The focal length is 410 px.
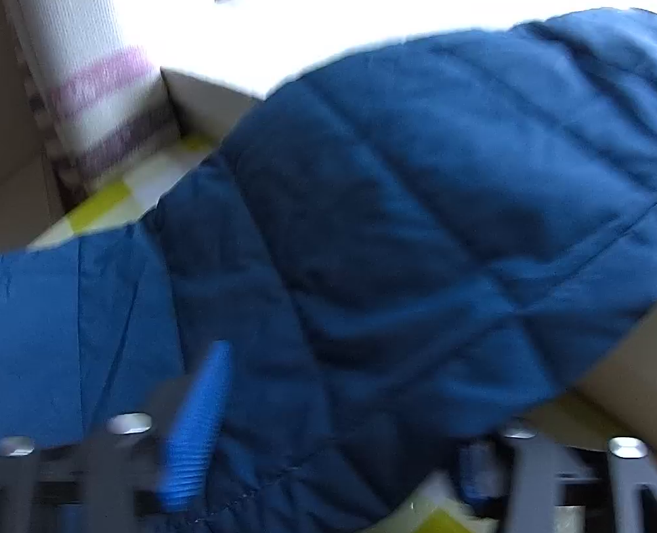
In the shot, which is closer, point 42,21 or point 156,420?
point 156,420

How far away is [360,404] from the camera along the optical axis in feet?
0.32

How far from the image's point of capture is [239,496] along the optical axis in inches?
3.91

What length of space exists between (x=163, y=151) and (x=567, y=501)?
35.1 cm

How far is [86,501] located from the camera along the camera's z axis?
5.0 centimetres

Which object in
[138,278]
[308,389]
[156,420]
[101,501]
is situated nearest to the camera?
[101,501]

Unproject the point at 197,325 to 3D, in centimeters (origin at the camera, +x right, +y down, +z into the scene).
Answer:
(-4.9, 2.3, 14.6)

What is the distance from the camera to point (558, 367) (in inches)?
3.04

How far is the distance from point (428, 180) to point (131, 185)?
0.26 m

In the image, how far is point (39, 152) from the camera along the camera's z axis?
0.80 m

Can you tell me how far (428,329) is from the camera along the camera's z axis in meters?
0.09

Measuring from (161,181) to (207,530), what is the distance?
0.25 metres

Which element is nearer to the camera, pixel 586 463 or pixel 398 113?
pixel 586 463

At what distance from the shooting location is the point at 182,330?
14.9 cm

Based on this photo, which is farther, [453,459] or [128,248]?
[128,248]

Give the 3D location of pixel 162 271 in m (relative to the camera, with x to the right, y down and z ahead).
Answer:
(-0.075, 0.003, 0.173)

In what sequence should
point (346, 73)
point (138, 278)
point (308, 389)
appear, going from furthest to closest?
1. point (138, 278)
2. point (346, 73)
3. point (308, 389)

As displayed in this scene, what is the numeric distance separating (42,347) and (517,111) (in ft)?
0.67

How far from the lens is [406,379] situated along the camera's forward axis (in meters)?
0.09

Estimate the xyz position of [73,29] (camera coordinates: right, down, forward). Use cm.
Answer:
(-18.3, -16.9, 20.9)

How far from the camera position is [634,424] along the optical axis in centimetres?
10.7

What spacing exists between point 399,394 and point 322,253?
0.161 ft

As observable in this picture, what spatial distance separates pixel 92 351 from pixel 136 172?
19.8 centimetres
